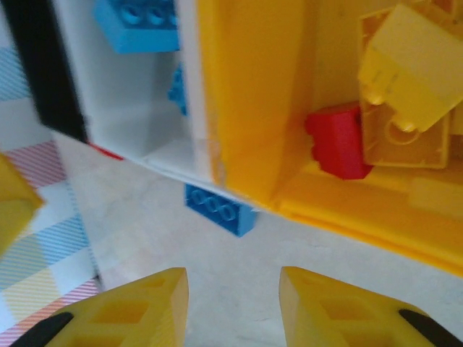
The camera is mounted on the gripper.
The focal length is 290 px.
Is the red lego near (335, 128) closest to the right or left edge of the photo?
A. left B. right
B

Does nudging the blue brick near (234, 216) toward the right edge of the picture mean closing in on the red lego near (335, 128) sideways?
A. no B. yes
B

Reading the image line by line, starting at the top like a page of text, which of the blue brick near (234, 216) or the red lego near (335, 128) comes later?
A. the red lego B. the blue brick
B

